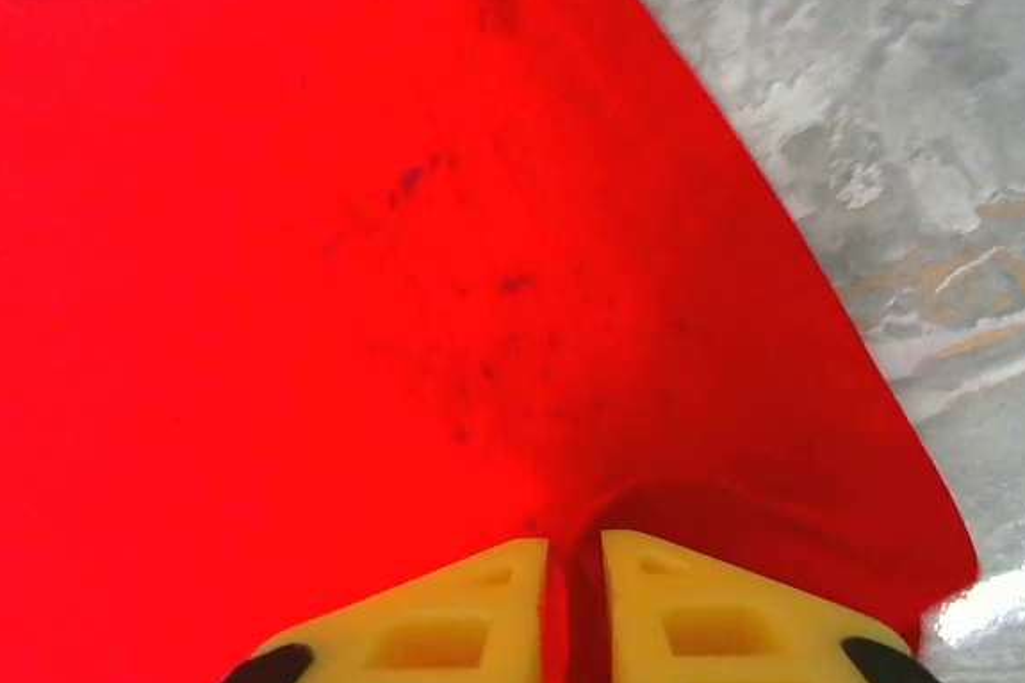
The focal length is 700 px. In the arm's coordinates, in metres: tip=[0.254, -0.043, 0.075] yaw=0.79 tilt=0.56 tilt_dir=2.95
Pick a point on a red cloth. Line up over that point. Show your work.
Red cloth: pixel (396, 263)
Spot straight below the gripper: (663, 472)
Offset right in the image ≈ -0.062 m
Offset up in the image ≈ 0.047 m
Image right, in the arm's axes = (cos(yaw), sin(yaw)) = (cos(0.79), sin(0.79)) = (0.704, 0.710)
Image up, in the arm's axes = (-sin(yaw), cos(yaw)) = (-0.710, 0.704)
Move = offset right × image right + offset up × image up = -0.062 × (0.704, 0.710) + 0.047 × (-0.710, 0.704) = (-0.077, -0.011) m
Target = tip + move = (0.254, -0.043) + (-0.077, -0.011) = (0.177, -0.054) m
Distance to move = √((-0.077)² + (-0.011)²) = 0.078 m
Lined up before the move (within 0.02 m)? 0.078 ≥ 0.02, so no
